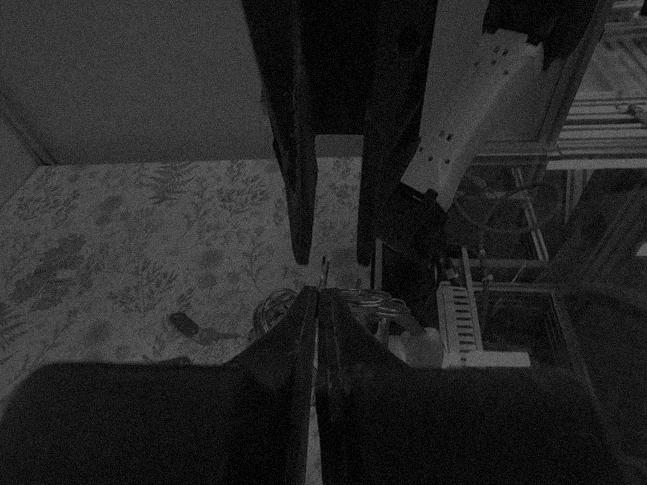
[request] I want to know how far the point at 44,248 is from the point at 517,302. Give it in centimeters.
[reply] about 73.9 cm
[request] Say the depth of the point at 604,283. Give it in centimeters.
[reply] about 50.6 cm
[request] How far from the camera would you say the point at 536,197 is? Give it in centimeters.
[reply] about 61.6 cm
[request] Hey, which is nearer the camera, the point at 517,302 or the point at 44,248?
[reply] the point at 517,302
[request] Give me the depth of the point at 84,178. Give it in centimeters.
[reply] about 77.8 cm
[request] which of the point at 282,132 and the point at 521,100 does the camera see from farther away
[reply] the point at 521,100
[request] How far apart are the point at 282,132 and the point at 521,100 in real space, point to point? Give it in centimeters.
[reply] about 66.4 cm
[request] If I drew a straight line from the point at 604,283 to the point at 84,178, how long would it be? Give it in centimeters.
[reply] about 90.7 cm
